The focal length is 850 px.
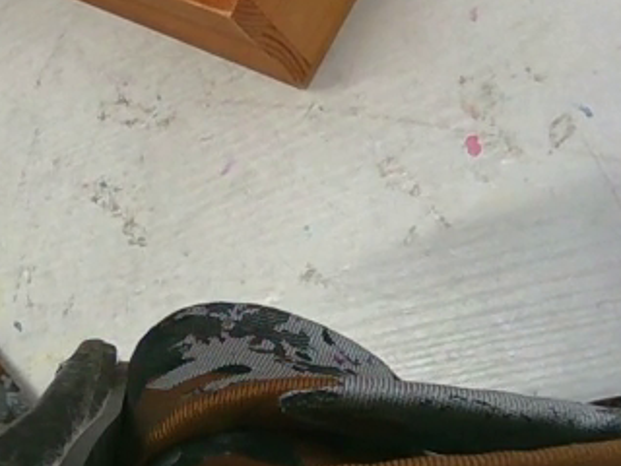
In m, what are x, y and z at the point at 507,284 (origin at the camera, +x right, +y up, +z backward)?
(0.046, -0.012, -0.213)

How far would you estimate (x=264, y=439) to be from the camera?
9.4 cm

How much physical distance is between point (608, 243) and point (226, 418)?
13.7 cm

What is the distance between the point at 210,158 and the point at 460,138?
7.2 centimetres

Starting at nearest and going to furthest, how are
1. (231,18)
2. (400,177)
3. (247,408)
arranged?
(247,408), (231,18), (400,177)

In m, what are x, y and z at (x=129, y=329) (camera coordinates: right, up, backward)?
(-0.054, -0.029, -0.247)

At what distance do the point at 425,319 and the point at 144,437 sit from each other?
13.4 cm

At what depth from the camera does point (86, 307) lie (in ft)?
0.83

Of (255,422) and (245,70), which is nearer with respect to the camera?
(255,422)

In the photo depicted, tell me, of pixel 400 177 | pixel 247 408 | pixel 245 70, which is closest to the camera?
pixel 247 408

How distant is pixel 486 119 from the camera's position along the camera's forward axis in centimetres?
22.4

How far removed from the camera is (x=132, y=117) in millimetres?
264

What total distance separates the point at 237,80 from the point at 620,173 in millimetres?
107

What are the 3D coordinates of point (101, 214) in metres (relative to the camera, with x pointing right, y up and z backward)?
(-0.066, 0.006, -0.260)

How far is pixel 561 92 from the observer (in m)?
0.22

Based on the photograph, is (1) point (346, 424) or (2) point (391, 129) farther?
(2) point (391, 129)

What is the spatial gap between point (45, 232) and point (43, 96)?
4.9 cm

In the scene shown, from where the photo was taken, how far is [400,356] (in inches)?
8.56

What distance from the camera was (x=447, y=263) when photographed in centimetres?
21.9

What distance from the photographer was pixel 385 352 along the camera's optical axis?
21.9cm

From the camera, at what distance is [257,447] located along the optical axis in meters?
0.09

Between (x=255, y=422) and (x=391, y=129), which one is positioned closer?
(x=255, y=422)

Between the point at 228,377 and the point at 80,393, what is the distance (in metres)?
0.02
